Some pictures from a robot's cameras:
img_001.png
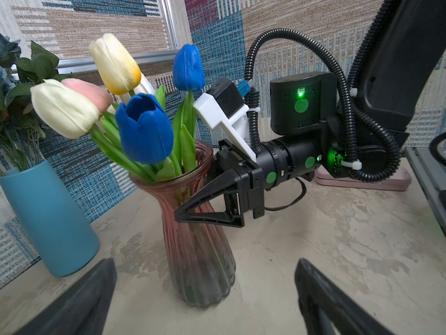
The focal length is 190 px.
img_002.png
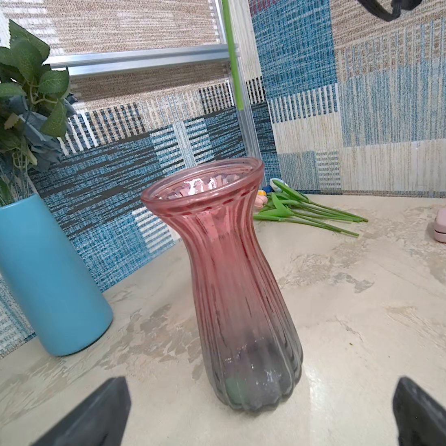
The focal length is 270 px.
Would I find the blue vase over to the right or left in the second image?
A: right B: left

B

